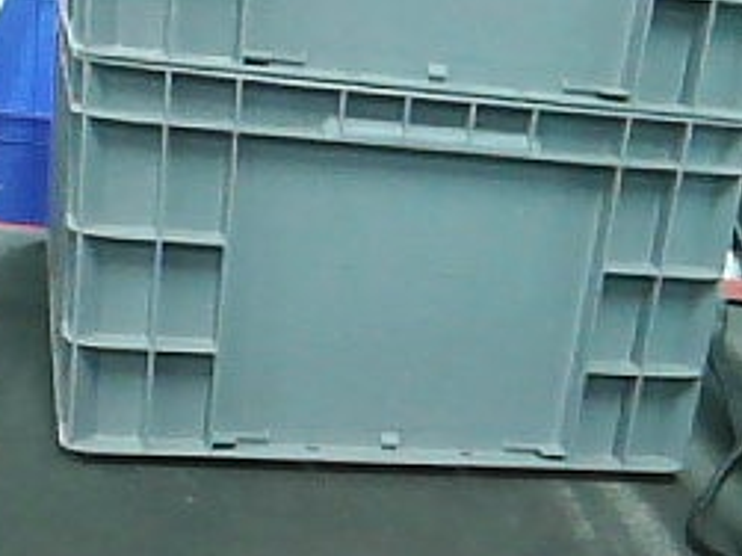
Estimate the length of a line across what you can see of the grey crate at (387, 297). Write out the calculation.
True size ≈ 21.7 cm
Endpoints: (372, 459), (407, 91)
Apparent size = √((407 − 372)² + (459 − 91)²) = 370 px
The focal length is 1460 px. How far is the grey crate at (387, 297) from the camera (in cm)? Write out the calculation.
Depth = focal length × true size / apparent size = 1460 × 21.7 / 370 = 85.6 cm
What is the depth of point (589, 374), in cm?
89.0
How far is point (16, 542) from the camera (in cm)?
74.0
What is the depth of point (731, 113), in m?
0.847
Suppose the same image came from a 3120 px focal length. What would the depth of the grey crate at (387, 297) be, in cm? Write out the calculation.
Depth = focal length × true size / apparent size = 3120 × 21.7 / 370 = 183.0 cm
